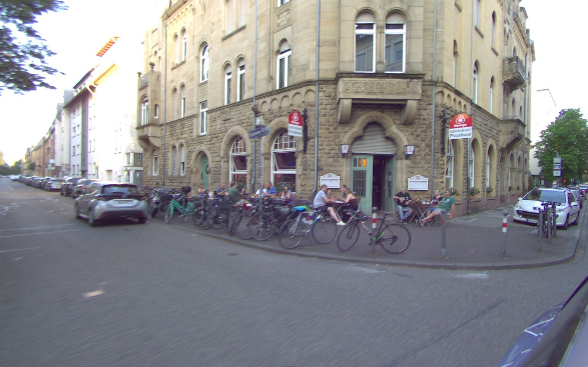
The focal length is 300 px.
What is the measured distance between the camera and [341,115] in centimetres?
1158

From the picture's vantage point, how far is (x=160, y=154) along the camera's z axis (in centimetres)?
2291

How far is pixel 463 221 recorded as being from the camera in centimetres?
1163

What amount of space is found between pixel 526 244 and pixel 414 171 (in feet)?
15.3

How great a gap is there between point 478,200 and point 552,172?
111 ft

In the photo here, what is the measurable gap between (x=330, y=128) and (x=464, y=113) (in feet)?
16.7

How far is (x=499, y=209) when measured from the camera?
54.7ft

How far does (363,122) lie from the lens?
1194cm

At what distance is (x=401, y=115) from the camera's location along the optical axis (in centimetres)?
1187

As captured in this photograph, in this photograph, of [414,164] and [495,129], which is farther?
[495,129]

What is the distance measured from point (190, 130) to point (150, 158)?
7.27 meters

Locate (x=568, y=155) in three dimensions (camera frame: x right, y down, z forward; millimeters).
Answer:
(33835, -2910, 36902)

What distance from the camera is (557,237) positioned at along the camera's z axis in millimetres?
8986

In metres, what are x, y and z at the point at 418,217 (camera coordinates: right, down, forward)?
(4.40, 1.24, 10.45)

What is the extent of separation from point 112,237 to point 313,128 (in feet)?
25.7

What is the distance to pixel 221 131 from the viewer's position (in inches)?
662

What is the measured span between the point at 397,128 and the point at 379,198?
17.0 feet

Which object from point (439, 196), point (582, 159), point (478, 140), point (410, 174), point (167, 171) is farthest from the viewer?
point (582, 159)

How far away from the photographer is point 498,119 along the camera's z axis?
18.0m

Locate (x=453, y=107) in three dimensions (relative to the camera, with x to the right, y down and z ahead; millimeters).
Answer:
(6852, -2926, 12735)

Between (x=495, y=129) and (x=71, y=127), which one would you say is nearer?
(x=495, y=129)

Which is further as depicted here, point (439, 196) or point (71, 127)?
point (71, 127)

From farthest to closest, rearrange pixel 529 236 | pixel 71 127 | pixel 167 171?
pixel 71 127, pixel 167 171, pixel 529 236
